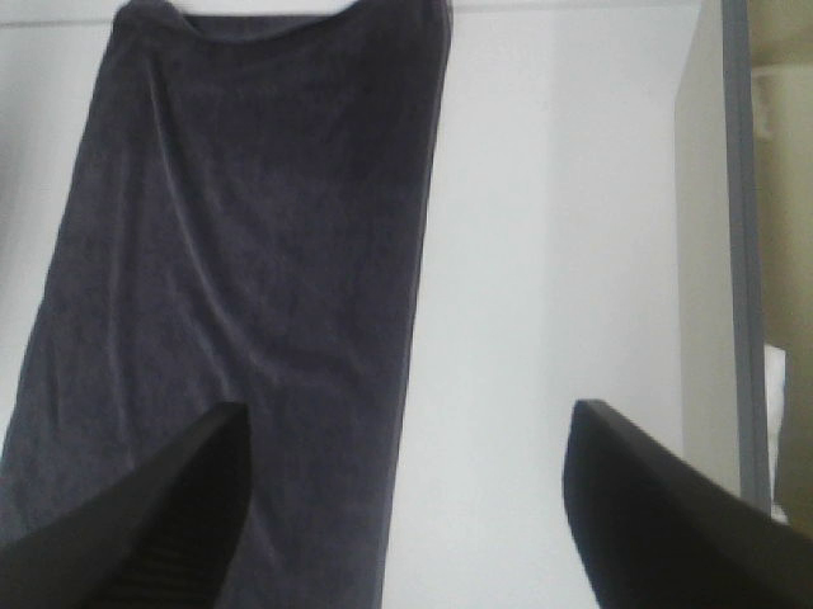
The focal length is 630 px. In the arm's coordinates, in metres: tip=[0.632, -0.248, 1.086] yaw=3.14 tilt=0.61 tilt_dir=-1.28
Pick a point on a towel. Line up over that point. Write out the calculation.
Towel: at (243, 281)
Going straight down, the gripper lands at: (489, 430)
Error right in the picture: about -0.187 m
Error up in the picture: about 0.114 m
Picture right, in the arm's axes = (cos(yaw), sin(yaw)) = (cos(3.14), sin(3.14)) = (-1.000, 0.002)
Picture up, in the arm's axes = (-sin(yaw), cos(yaw)) = (-0.002, -1.000)
Move = error right * picture right + error up * picture up = -0.187 * (-1.000, 0.002) + 0.114 * (-0.002, -1.000) = (0.187, -0.114) m
Target = tip + move = (0.632, -0.248) + (0.187, -0.114) = (0.819, -0.362) m
Distance to move = sqrt(0.187^2 + (-0.114)^2) = 0.219 m
Lined up to begin with (within 0.02 m)? 0.219 >= 0.02, so no
